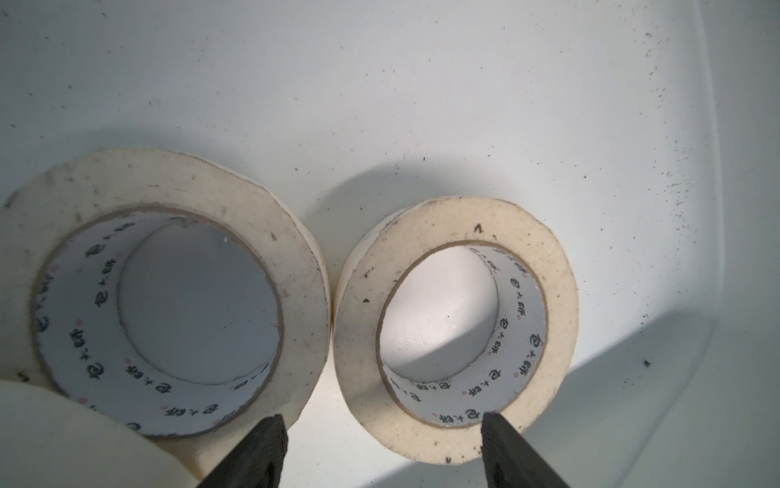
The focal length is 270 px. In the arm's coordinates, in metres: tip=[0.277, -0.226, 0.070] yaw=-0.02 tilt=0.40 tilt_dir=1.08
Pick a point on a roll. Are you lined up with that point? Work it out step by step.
Roll: pixel (423, 417)
Where the gripper would land: (380, 385)
Offset right in the picture ≈ 0.020 m
Offset up in the picture ≈ -0.019 m
Picture right, in the arm's axes = (cos(yaw), sin(yaw)) = (cos(-0.02), sin(-0.02)) = (1.000, -0.020)
Picture up, in the arm's axes = (-sin(yaw), cos(yaw)) = (0.020, 1.000)
Move = offset right · picture right + offset up · picture up = 0.020 · (1.000, -0.020) + (-0.019) · (0.020, 1.000) = (0.020, -0.019) m
Target = tip + move = (0.277, -0.226) + (0.020, -0.019) = (0.297, -0.245) m
Length of the move = √(0.020² + (-0.019)²) = 0.028 m
Lined up (within 0.02 m)? 0.028 ≥ 0.02, so no
